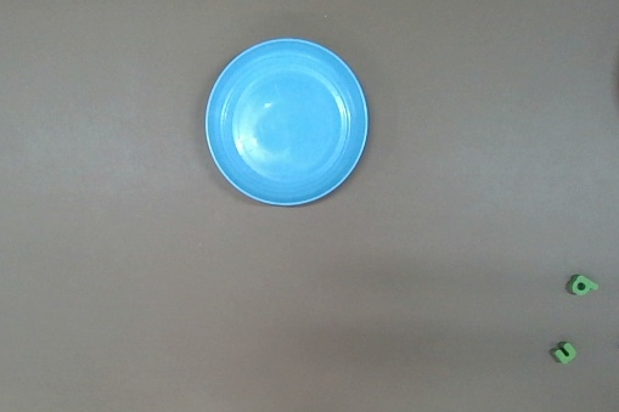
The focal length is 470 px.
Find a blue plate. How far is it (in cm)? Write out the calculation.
Position in the image: (288, 123)
Edge pixels: (228, 180), (345, 63)
Size in the image = sqrt((345 - 228)**2 + (180 - 63)**2) = 165 px
True size ~ 20.1 cm
Depth = focal length * true size / size in the image = 470 * 20.1 / 165 = 57.3 cm
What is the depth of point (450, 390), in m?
0.656
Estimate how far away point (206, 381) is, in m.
0.657
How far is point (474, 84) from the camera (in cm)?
59.4
